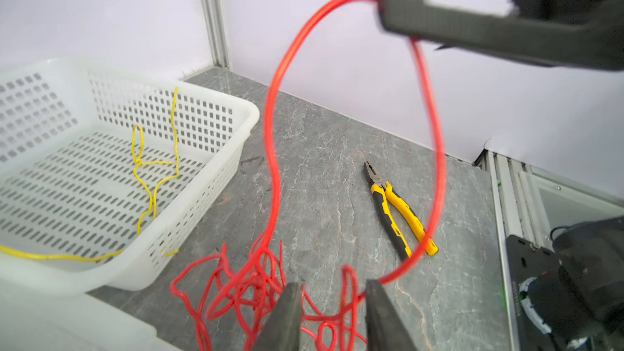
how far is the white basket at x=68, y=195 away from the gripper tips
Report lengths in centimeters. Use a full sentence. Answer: Measured from the fingertips, the white basket at x=68, y=195 is 40.5 centimeters away.
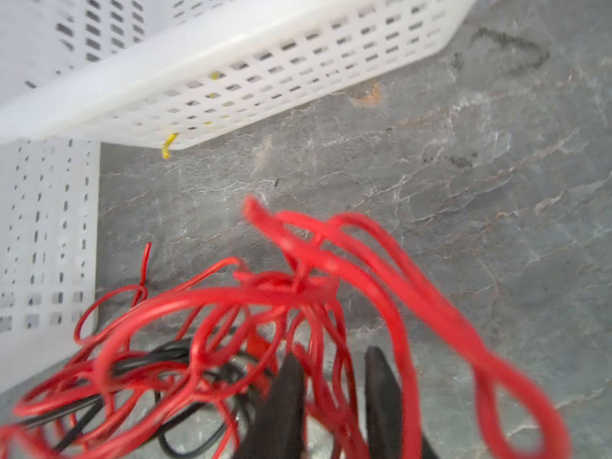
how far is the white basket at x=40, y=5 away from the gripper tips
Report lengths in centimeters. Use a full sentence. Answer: Measured from the fingertips, the white basket at x=40, y=5 is 22.5 centimeters away.
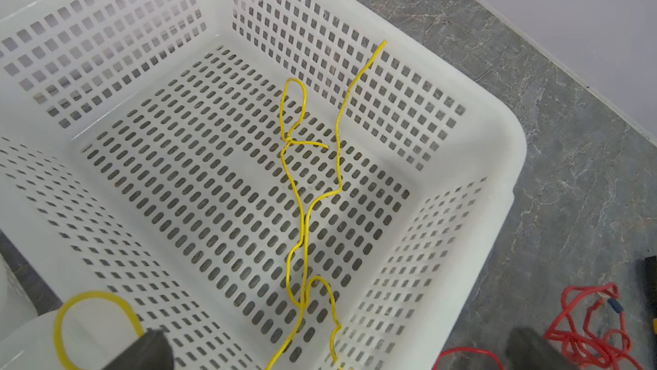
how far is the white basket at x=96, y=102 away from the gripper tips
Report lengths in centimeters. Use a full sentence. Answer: Measured from the fingertips, the white basket at x=96, y=102 is 31.9 centimeters away.
